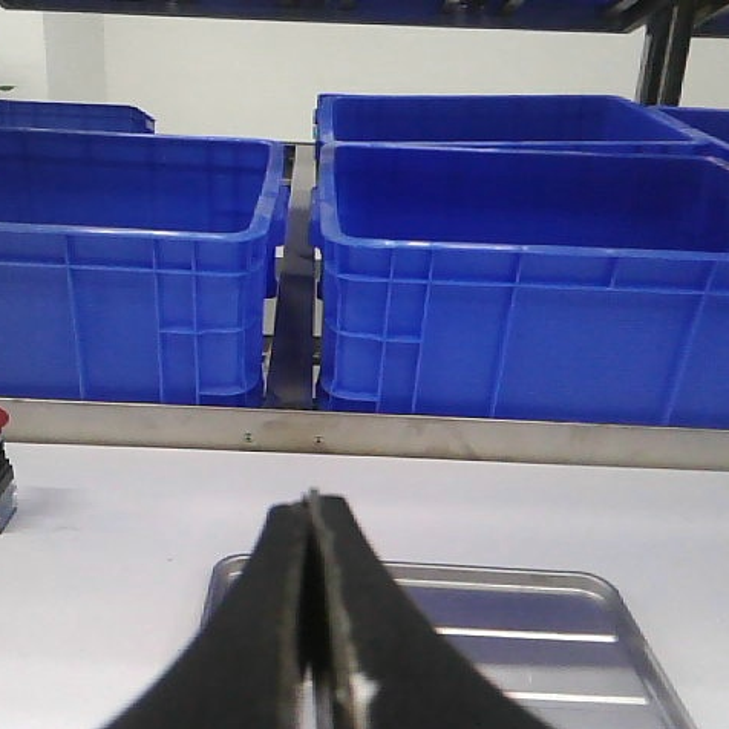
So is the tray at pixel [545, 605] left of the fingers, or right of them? right
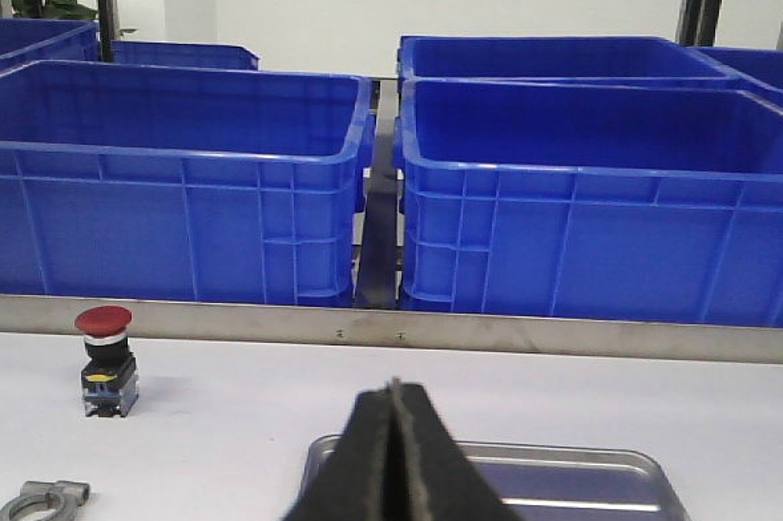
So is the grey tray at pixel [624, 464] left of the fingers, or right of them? right
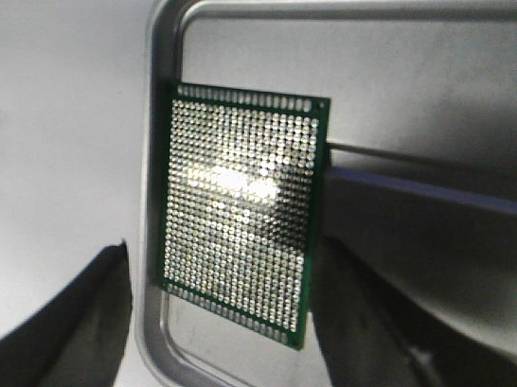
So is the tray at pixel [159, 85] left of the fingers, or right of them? left
